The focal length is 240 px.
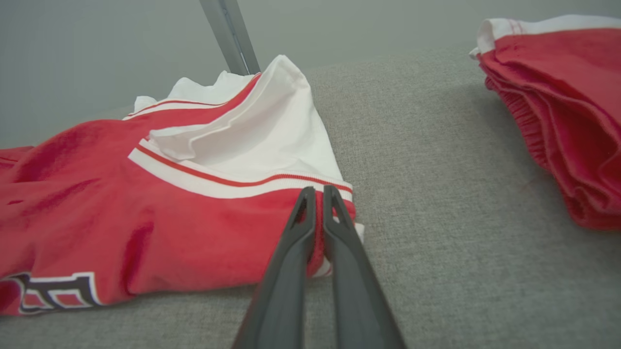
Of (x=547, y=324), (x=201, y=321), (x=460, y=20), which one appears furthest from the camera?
(x=460, y=20)

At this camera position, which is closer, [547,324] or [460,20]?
[547,324]

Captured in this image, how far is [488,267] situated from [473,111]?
0.397 feet

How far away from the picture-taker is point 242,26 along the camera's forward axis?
0.511 metres

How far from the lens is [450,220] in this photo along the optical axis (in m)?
0.120

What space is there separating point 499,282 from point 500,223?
31 mm

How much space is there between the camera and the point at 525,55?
0.454ft

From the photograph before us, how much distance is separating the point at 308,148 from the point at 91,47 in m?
0.648

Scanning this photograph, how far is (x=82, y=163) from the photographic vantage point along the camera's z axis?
18.6 cm

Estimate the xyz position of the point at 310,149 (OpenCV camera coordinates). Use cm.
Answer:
(0.1, -1.6, 15.7)

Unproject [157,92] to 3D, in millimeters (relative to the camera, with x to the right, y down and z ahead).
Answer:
(-385, -207, 595)

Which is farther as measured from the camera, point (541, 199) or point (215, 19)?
point (215, 19)

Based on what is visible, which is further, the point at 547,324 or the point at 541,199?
the point at 541,199

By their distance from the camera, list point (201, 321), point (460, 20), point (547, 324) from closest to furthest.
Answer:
point (547, 324) < point (201, 321) < point (460, 20)

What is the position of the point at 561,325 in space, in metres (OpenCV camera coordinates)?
(0.097, 0.058, 0.085)

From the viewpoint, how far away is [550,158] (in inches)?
4.18

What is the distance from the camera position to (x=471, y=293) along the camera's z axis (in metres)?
0.098

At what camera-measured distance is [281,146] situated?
0.160 m

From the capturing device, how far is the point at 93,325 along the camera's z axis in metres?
0.116

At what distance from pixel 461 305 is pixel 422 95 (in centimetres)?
16.3

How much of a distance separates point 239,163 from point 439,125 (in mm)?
143

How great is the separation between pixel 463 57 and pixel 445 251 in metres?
0.224

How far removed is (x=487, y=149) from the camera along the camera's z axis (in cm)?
14.7
